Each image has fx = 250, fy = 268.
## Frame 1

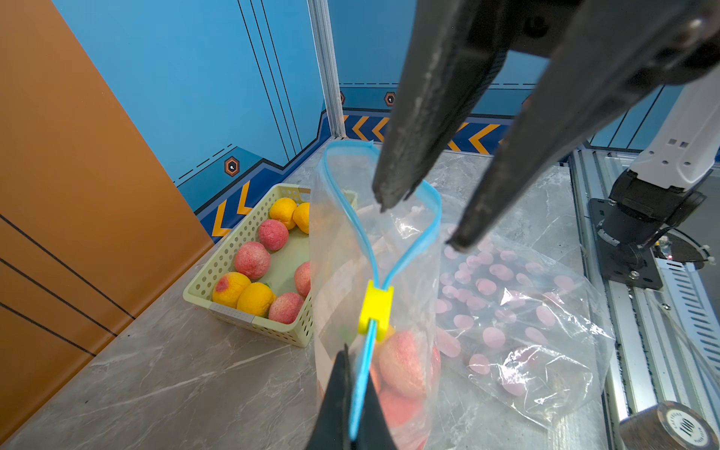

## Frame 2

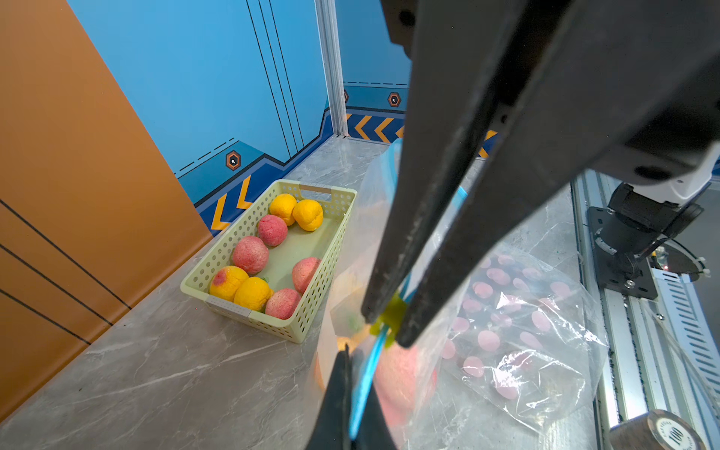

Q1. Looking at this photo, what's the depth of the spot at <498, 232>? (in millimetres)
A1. 52 millimeters

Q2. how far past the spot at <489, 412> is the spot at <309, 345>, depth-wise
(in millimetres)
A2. 81 millimeters

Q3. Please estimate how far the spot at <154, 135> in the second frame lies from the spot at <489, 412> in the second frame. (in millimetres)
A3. 677 millimeters

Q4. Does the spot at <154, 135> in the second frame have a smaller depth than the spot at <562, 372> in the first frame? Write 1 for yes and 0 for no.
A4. 0

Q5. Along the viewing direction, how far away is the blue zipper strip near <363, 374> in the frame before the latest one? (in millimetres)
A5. 75 millimeters

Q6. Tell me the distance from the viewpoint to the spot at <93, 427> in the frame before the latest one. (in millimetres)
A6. 358 millimeters

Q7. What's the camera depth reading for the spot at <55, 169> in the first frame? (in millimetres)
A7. 370 millimeters

